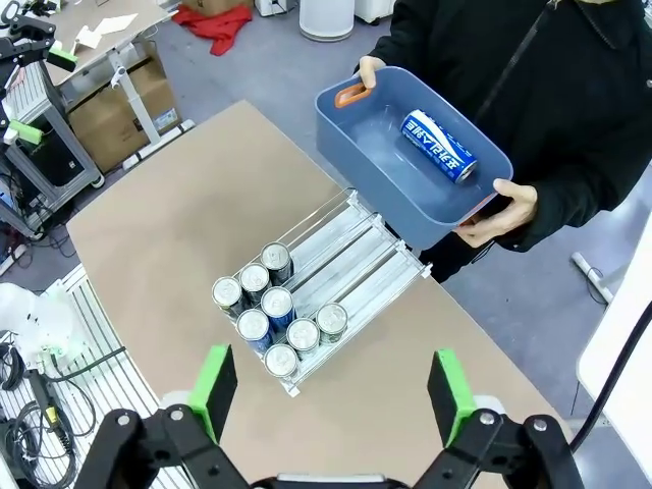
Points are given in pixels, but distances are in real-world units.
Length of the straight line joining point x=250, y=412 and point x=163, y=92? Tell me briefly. As the crow flies, point x=250, y=412 to point x=163, y=92 is 1.739 m.
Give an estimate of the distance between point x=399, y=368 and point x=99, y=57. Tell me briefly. The Euclidean distance from point x=399, y=368 to point x=99, y=57 measures 1.545 m.
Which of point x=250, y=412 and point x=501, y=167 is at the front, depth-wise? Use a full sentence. Between point x=250, y=412 and point x=501, y=167, the one closer to the camera is point x=501, y=167.
